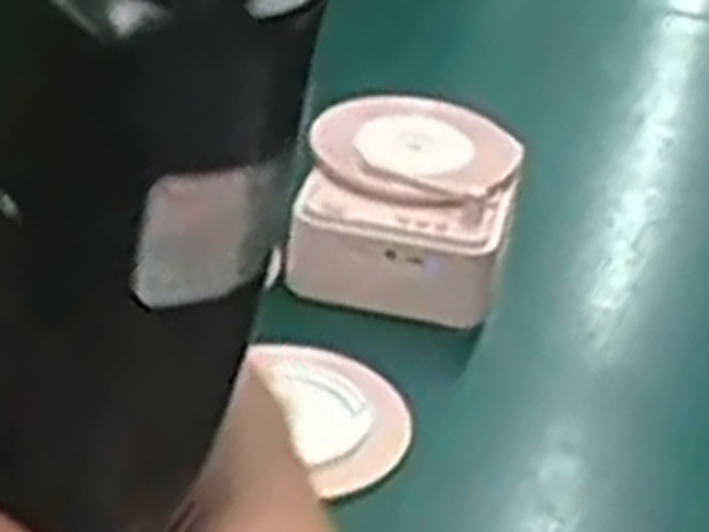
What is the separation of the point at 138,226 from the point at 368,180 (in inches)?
22.52

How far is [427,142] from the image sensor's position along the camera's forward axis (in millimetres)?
777

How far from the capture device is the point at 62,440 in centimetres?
19.5

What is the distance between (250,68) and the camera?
18.2cm

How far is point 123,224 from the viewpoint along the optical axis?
179 millimetres

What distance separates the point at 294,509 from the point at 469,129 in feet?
1.87

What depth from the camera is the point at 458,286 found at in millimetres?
733

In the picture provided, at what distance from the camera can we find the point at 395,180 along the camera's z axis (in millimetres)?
747

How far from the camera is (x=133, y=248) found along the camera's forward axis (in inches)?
7.08

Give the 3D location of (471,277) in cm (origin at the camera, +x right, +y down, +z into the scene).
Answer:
(5.3, 0.5, 73.2)

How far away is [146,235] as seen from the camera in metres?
0.18

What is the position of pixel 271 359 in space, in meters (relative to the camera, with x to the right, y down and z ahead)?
(-0.036, 0.040, 0.701)

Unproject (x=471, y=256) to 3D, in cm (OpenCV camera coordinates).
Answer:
(5.3, -0.4, 72.5)

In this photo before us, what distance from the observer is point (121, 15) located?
0.555 ft
